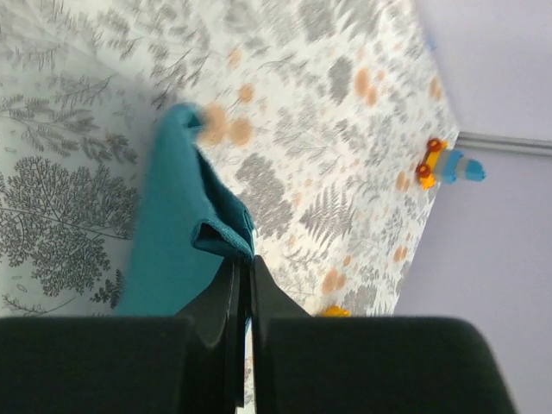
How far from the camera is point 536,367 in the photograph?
31.19 inches

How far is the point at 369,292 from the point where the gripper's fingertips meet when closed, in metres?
0.672

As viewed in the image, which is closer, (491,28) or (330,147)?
(330,147)

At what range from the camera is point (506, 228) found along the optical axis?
89.6 cm

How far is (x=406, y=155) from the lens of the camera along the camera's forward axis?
2.447ft

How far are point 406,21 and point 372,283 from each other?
0.479 metres

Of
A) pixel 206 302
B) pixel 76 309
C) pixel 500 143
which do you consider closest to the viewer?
pixel 206 302

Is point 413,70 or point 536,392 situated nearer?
point 413,70

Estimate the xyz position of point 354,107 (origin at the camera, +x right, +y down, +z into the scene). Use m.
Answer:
(0.114, -0.145, 0.550)

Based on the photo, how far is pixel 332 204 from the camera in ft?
1.864

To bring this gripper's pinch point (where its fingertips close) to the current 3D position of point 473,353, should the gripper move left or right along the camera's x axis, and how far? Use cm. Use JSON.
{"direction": "right", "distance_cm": 2.9}

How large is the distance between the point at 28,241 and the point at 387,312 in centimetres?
80.1

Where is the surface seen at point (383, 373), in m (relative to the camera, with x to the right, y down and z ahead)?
(0.009, 0.014, 0.031)

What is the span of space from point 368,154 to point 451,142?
0.429m

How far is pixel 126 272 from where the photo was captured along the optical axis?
320 millimetres

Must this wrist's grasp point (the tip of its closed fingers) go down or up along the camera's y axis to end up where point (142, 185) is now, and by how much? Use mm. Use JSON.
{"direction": "up", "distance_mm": 39}

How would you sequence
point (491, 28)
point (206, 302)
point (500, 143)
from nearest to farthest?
point (206, 302), point (491, 28), point (500, 143)

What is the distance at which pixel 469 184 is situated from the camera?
3.179ft

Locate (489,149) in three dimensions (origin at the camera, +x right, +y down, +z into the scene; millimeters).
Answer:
(535, -144, 965)

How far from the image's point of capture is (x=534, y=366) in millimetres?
795

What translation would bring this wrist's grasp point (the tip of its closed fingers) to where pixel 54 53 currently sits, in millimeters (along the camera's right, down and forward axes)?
(-137, -124, 90)

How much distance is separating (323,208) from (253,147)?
0.184 meters

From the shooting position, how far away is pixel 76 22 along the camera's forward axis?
0.245 meters

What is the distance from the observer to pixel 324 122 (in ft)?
1.647

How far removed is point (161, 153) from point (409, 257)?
2.487ft

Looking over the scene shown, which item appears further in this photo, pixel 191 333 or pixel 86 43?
pixel 86 43

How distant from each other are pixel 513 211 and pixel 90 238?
932 mm
